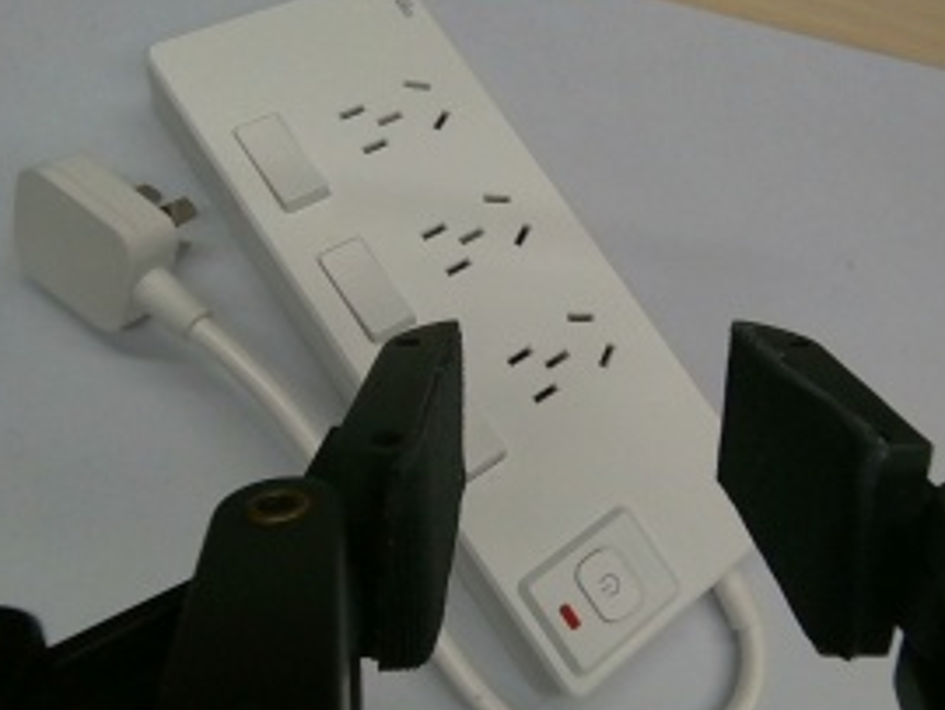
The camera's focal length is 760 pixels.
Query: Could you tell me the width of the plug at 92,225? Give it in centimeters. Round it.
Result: 4
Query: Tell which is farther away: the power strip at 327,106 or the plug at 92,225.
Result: power strip
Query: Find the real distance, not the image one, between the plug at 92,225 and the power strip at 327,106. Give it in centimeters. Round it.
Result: 7
